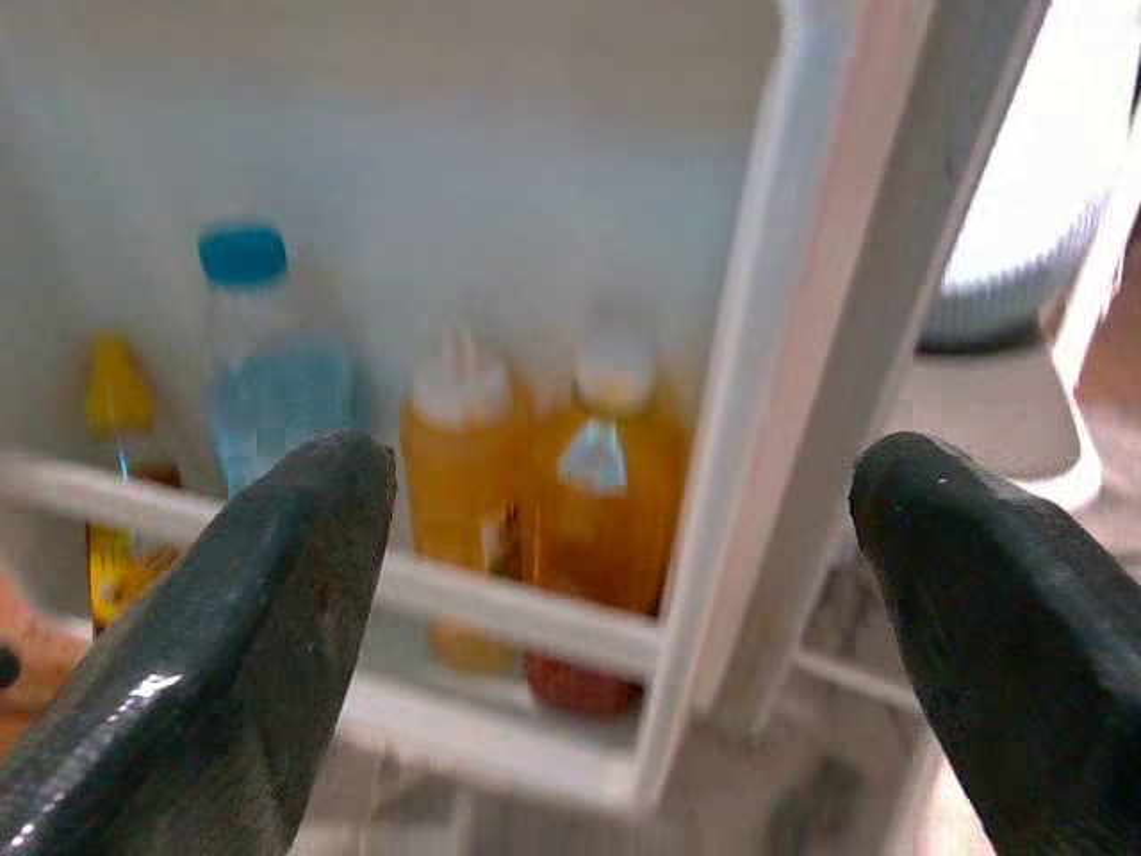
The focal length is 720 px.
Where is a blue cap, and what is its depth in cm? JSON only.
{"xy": [243, 257], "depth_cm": 27.5}
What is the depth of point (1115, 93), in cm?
40.6
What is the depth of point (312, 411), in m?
0.311
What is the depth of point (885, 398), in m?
0.260
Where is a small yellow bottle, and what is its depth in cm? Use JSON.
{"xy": [466, 419], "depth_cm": 28.2}
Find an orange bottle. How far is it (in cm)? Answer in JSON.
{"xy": [612, 450], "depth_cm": 26.5}
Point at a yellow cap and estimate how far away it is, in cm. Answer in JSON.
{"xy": [120, 400], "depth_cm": 35.2}
